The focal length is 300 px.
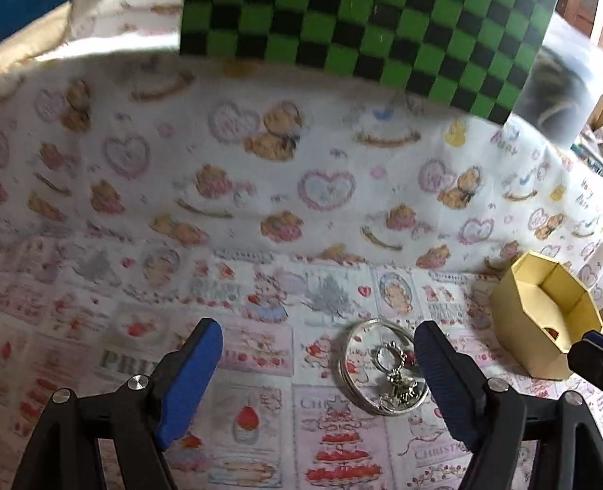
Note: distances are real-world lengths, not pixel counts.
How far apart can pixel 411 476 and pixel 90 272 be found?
9.61 inches

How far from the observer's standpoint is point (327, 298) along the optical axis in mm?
202

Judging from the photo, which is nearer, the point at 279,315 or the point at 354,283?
the point at 279,315

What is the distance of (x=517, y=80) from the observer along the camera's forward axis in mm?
107

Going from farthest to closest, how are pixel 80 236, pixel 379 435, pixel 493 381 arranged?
pixel 80 236
pixel 379 435
pixel 493 381

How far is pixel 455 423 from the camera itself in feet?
0.215

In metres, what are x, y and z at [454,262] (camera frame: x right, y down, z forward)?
(0.137, 0.016, 0.242)

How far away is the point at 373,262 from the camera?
0.773 feet

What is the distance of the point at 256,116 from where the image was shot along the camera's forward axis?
14.8 centimetres

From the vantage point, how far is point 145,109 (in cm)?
13.8

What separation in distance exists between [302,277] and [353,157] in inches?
3.58

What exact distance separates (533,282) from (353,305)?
0.220 m

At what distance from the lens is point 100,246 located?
0.634 feet

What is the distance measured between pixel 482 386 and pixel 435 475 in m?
0.106

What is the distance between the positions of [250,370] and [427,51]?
185mm

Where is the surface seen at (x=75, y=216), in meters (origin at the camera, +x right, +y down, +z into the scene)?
(-0.183, -0.022, 0.186)

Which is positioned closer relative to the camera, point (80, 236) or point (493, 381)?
point (493, 381)

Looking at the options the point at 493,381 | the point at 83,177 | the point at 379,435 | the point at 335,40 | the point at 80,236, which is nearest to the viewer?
the point at 493,381

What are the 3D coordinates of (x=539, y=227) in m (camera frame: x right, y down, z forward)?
(0.226, -0.016, 0.215)

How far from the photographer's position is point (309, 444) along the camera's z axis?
128mm

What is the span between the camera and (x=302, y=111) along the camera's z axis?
14.8 centimetres

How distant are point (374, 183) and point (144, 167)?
148mm

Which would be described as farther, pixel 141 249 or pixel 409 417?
pixel 141 249
